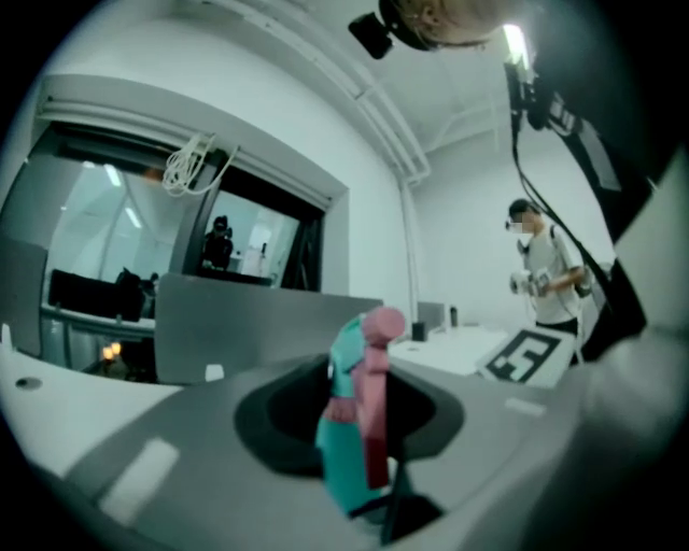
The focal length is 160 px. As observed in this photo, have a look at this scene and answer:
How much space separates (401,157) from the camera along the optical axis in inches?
70.24

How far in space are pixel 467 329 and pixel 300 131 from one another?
1.933 m

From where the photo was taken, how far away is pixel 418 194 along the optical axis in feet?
7.058

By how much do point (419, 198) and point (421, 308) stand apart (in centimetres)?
183.1

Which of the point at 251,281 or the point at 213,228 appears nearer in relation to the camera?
the point at 213,228

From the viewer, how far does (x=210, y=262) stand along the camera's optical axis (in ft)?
3.109

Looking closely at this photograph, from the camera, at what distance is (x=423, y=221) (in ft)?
6.738

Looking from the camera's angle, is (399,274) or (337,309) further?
(399,274)

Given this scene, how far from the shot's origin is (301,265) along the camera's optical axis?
3.736 ft

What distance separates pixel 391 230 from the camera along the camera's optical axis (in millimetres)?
1489

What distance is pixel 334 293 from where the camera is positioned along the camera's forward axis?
0.959 meters

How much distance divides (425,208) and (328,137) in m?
1.653

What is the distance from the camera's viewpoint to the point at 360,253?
1.019 metres

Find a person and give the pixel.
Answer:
[554,256]

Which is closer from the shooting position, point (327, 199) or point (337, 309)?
point (337, 309)

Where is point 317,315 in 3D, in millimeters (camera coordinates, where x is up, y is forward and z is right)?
(-125, 492, -91)

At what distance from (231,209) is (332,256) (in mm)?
800

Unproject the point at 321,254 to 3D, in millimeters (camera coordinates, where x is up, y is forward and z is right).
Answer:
(147, 1096, -172)
